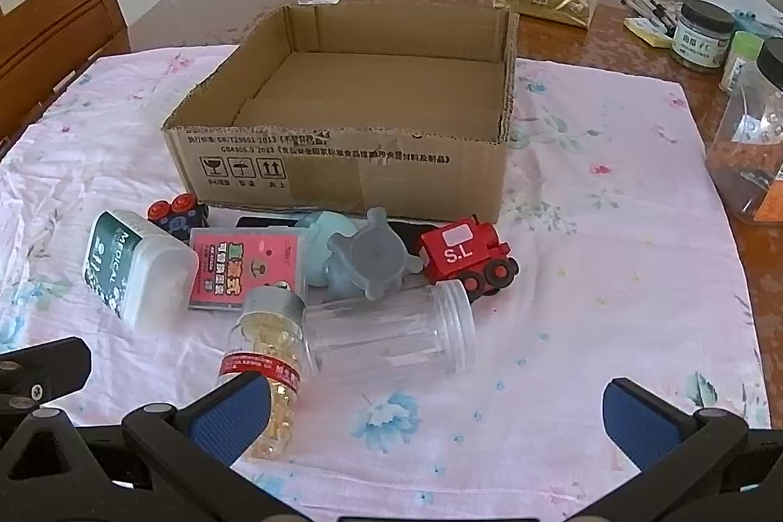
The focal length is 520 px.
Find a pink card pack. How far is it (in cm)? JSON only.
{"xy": [238, 261], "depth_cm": 31.8}
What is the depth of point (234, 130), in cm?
32.7
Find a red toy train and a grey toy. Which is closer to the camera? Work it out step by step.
Red toy train: at (465, 251), depth ≈ 31.5 cm
Grey toy: at (369, 261), depth ≈ 27.2 cm
Depths: 27.2 < 31.5
Closer to the camera: grey toy
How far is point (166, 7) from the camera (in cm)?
69.5
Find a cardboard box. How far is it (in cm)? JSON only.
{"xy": [349, 107], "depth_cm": 45.4}
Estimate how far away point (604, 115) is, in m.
0.477
